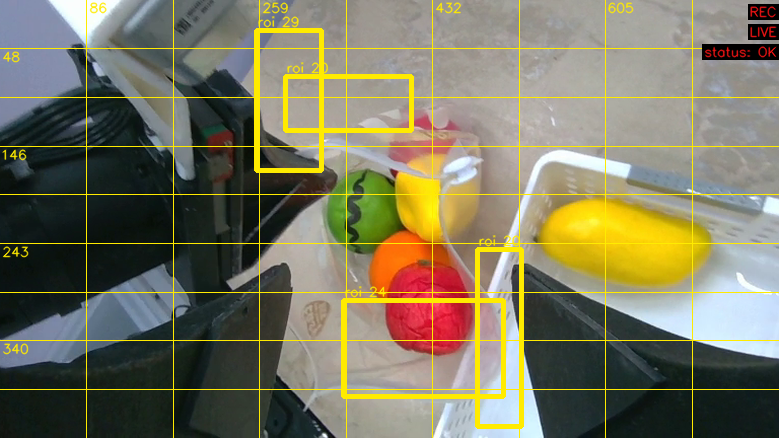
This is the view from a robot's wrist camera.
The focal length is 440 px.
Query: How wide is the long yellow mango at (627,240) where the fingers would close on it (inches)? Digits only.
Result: 2.4
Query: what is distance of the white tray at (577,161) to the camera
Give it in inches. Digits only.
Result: 12.9
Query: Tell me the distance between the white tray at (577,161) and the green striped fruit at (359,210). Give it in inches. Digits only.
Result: 7.4
